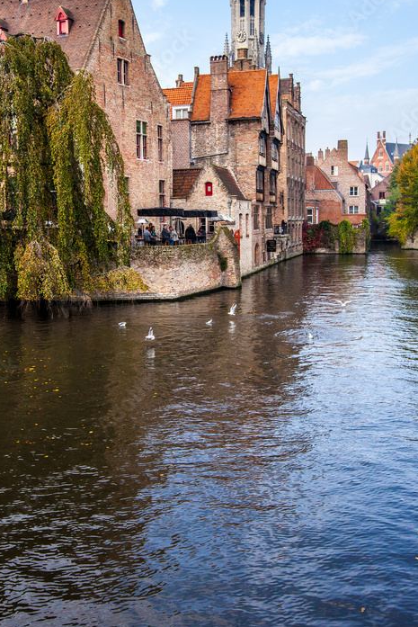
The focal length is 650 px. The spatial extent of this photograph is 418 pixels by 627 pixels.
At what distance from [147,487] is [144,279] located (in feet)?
58.9

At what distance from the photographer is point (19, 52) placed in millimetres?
20931

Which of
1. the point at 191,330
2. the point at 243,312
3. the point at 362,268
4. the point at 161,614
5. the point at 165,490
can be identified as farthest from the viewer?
the point at 362,268

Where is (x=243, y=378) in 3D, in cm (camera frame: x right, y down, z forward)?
(77, 145, 1489)

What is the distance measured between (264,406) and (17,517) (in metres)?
5.79

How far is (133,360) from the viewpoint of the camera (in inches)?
650

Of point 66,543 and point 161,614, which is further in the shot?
point 66,543

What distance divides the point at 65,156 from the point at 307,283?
57.6 ft

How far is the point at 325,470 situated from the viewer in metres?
9.80

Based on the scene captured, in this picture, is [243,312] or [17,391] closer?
[17,391]

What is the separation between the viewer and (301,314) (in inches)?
947

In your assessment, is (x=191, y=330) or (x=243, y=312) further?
(x=243, y=312)

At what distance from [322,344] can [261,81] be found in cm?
2751

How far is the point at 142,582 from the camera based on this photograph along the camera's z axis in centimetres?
702

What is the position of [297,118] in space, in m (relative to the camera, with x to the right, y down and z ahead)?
(8.39, -18.58, 61.04)

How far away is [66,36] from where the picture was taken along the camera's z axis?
3030 cm

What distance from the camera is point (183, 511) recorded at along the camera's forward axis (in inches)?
335

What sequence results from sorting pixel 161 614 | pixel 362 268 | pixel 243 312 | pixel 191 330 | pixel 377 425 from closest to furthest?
pixel 161 614
pixel 377 425
pixel 191 330
pixel 243 312
pixel 362 268

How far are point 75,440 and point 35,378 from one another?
168 inches

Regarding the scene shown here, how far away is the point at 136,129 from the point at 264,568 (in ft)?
94.0

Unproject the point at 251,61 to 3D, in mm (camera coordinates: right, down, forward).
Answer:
(3125, -18570, 46929)

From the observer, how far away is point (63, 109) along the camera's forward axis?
2137cm

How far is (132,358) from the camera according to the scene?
54.8 feet
